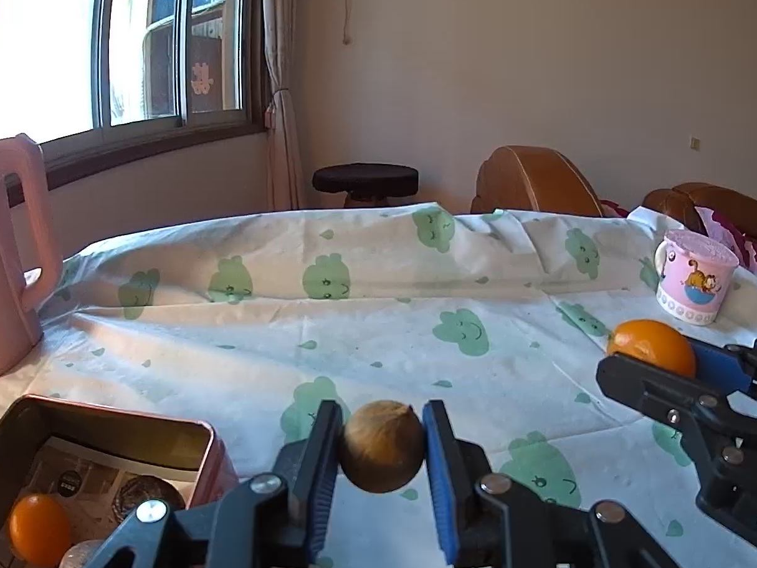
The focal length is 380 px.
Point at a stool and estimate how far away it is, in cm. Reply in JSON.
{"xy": [369, 182], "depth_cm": 191.4}
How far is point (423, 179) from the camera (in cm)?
237.8
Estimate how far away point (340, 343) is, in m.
0.29
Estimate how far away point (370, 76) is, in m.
2.10
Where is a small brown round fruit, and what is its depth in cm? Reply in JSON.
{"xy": [383, 444], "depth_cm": 9.9}
